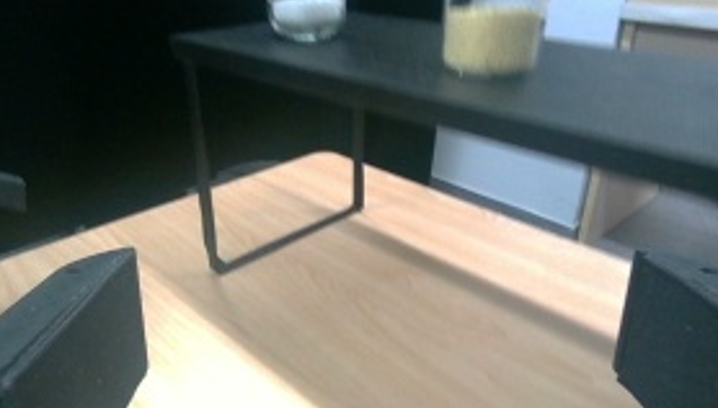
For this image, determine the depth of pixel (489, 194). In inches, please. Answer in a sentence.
Pixel (489, 194) is at a depth of 81.4 inches.
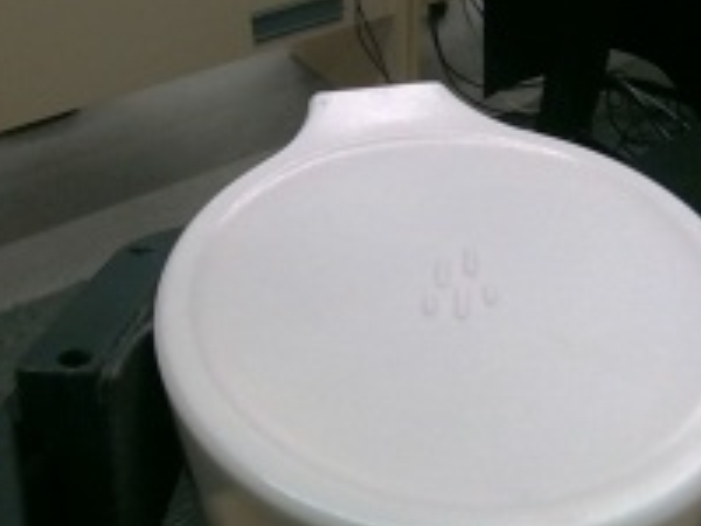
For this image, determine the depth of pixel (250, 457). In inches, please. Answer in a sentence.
Pixel (250, 457) is at a depth of 2.7 inches.
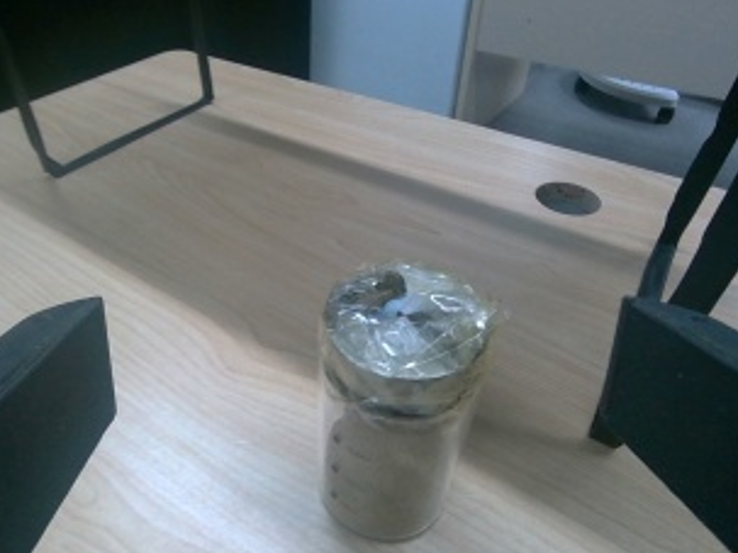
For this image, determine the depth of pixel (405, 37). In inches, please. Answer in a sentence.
Pixel (405, 37) is at a depth of 69.3 inches.
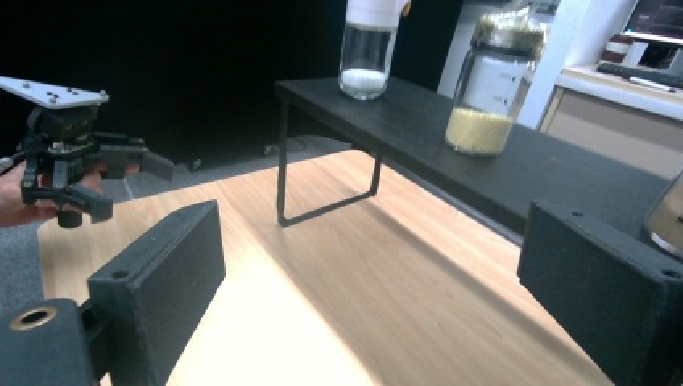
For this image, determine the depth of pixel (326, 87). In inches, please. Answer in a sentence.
Pixel (326, 87) is at a depth of 18.7 inches.
